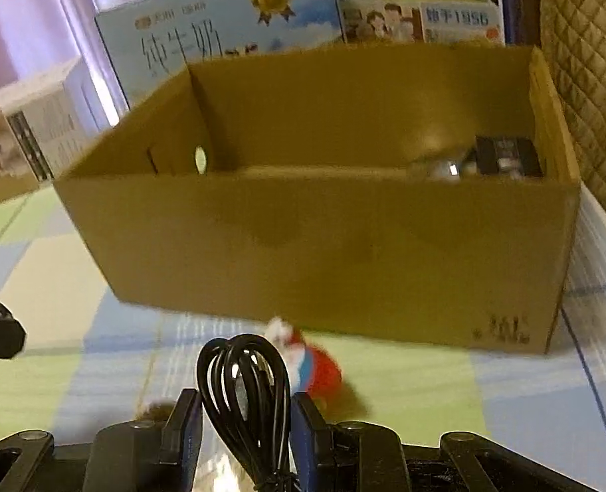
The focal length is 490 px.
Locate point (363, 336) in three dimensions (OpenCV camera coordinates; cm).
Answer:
(4.1, 5.9, 32.7)

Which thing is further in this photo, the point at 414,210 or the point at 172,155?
the point at 172,155

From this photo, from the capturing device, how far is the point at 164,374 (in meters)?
0.335

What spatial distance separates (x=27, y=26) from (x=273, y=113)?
4.462ft

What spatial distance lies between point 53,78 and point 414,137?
46.1 cm

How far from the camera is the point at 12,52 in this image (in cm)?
138.8

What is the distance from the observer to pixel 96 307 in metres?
0.405

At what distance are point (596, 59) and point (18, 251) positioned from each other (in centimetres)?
79.4

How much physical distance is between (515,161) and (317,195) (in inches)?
6.05

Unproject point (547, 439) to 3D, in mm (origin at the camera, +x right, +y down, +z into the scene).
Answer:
(142, 105, 243)

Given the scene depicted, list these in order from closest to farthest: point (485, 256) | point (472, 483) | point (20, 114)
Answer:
1. point (472, 483)
2. point (485, 256)
3. point (20, 114)

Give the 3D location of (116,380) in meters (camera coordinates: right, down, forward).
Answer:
(-0.135, 0.098, 0.337)

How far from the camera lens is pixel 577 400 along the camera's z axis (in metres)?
0.257

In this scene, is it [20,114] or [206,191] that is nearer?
[206,191]

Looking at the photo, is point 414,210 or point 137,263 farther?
point 137,263

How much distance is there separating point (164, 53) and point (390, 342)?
421mm

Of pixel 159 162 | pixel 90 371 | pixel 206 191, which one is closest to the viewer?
pixel 206 191

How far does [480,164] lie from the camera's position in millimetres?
324

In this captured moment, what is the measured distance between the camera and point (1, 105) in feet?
1.785

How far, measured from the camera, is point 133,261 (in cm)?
35.2

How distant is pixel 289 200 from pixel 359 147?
229 millimetres

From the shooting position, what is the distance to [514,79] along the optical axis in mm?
377

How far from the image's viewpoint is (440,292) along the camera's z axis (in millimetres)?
278
